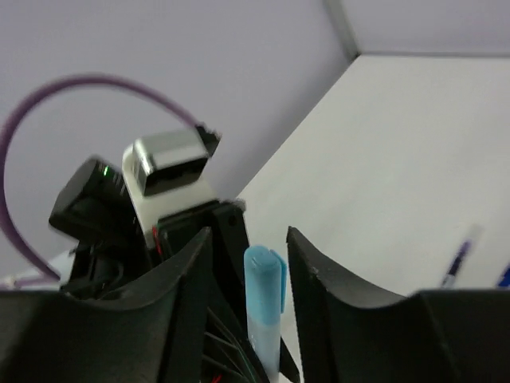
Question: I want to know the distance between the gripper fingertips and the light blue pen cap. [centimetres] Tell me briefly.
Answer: 2.2 cm in a straight line.

